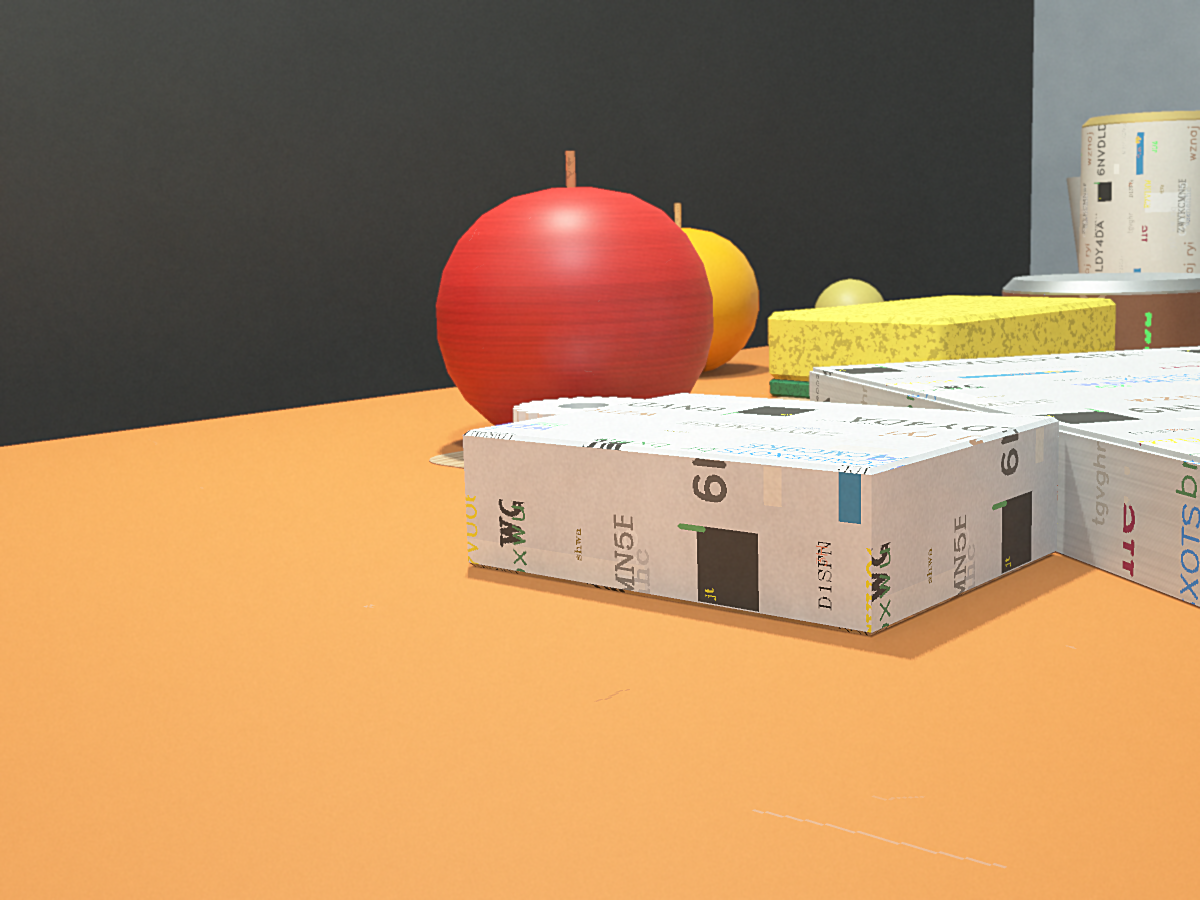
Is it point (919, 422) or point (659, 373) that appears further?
point (659, 373)

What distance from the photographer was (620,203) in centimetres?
40.3

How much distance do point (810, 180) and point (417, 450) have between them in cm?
67.4

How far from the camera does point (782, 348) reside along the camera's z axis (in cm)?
52.1

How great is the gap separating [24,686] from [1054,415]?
18.8cm

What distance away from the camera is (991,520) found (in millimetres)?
252

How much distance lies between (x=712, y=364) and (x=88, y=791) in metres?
0.448

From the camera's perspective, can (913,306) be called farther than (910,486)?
Yes

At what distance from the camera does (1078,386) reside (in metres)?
0.331

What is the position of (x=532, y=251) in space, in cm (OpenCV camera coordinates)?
(-1.8, -5.2, 38.9)

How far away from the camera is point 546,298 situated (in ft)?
1.264

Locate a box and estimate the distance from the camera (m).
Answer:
[767, 503], 0.233 m

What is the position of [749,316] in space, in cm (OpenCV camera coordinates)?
(6.0, -5.3, 59.6)

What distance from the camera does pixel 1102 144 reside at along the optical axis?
2.545 feet

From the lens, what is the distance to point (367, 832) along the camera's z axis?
0.157m

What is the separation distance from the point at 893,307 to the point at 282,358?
1.082 feet

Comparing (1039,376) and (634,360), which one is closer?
(1039,376)

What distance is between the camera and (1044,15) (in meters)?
3.524
